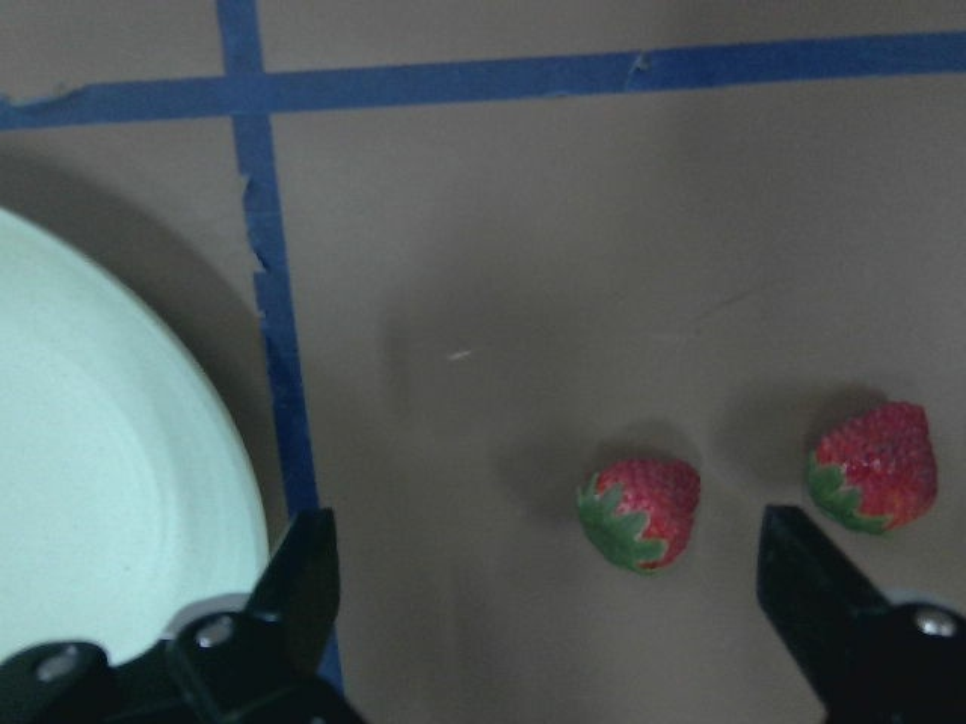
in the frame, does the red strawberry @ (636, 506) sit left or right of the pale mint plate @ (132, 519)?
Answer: Right
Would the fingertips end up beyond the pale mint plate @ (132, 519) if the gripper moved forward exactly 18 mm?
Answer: No
